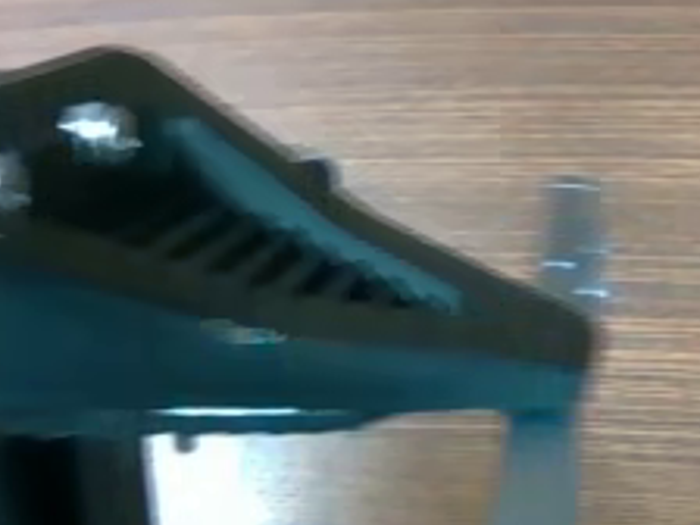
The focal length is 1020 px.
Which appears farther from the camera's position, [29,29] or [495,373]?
[29,29]

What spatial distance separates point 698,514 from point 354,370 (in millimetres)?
257

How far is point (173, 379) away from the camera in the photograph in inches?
3.98

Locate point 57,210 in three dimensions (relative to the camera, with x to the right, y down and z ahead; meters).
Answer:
(-0.031, -0.005, 0.118)

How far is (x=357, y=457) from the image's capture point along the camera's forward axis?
0.362 metres

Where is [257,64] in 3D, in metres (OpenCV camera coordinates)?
(-0.037, -0.083, 0.454)

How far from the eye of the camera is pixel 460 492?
345 millimetres

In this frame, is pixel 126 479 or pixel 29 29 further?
pixel 29 29

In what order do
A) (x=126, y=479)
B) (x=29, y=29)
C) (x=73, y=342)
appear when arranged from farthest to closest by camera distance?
1. (x=29, y=29)
2. (x=126, y=479)
3. (x=73, y=342)

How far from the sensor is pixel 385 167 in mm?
414

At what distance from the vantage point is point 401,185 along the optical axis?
1.339ft

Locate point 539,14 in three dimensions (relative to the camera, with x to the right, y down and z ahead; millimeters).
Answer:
(80, -102, 427)

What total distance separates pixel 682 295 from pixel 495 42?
5.40 inches

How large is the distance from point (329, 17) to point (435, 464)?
0.676 feet

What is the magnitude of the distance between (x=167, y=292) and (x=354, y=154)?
323 mm

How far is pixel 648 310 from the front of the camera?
0.357 meters

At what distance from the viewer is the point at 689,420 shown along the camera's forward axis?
13.19 inches

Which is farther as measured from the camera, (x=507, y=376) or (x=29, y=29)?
(x=29, y=29)

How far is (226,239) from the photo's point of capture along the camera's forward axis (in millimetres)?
126

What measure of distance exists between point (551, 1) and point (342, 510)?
227mm

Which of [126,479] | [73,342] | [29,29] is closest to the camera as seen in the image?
[73,342]

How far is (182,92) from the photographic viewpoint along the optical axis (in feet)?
0.457

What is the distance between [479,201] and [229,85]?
126 millimetres
